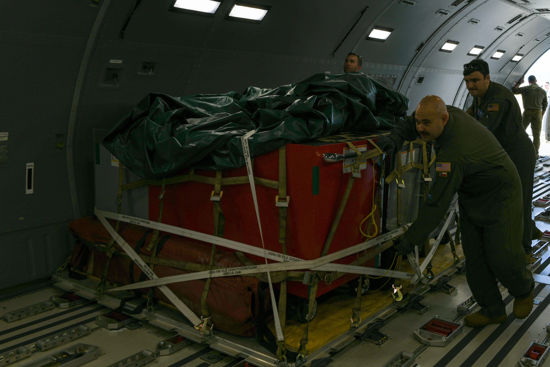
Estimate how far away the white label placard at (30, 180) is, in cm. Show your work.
Edges: (29, 162), (29, 193)
True size ≈ 28.4 cm
Size in pixels = 193 − 162 = 31 px
Focal length ≈ 470 px
Distance = focal length × true size / size in pixels = 470 × 28.4 / 31 = 430.6 cm
